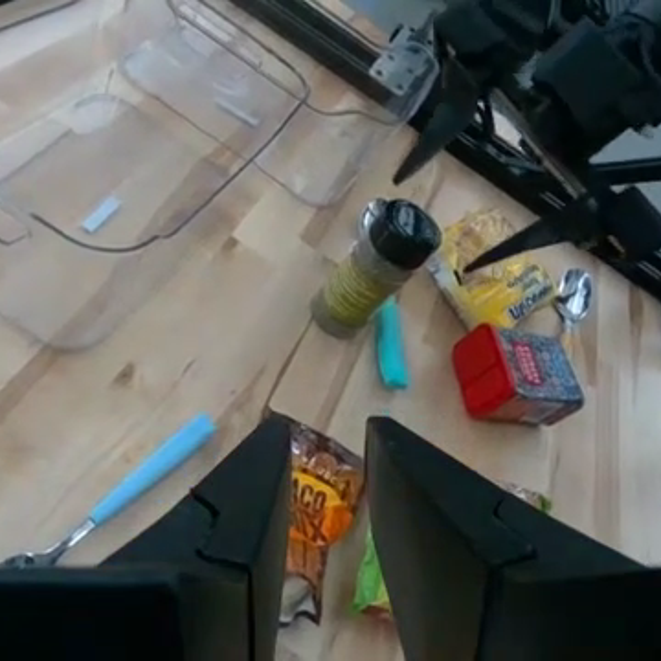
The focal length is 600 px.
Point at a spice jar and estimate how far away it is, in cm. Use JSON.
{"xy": [401, 239], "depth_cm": 37.3}
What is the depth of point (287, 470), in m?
0.08
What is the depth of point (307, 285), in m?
0.47
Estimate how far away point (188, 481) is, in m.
0.34
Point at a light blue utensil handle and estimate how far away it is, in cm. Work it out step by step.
Pixel: (191, 437)
Edge pixels: (91, 521), (211, 421)
Apparent span = sqrt((211 - 91)^2 + (521 - 421)^2) = 156 px
Actual span: about 8.5 cm
Distance = focal length * actual span / apparent span = 600 * 8.5 / 156 = 32.7 cm
